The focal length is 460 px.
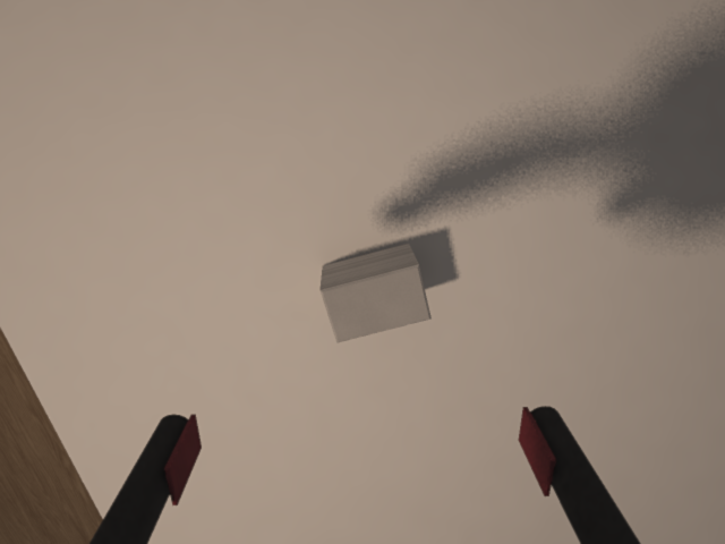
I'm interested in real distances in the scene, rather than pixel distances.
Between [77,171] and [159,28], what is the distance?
0.085m

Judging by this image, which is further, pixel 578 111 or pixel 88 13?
pixel 578 111

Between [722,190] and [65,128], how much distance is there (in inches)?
14.10

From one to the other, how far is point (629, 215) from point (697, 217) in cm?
4.1

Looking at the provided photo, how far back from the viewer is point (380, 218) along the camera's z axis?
0.259 m

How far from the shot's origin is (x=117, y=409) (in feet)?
0.965

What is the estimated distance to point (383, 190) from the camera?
0.832 feet

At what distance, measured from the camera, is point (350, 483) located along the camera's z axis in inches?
12.76

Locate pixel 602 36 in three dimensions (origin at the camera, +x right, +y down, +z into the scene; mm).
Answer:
(120, -118, 232)

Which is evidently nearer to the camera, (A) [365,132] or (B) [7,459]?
(A) [365,132]

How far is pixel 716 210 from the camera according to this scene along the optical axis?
26.6 centimetres

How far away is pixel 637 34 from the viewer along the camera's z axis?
23.2 cm

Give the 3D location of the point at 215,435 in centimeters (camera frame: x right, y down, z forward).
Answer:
(-9.7, 10.8, 30.5)

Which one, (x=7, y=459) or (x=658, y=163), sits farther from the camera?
(x=7, y=459)

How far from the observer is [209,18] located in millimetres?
221

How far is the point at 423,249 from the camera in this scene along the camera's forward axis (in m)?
0.266

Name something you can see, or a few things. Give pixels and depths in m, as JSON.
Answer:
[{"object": "block", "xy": [374, 292], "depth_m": 0.232}]

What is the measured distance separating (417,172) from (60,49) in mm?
186
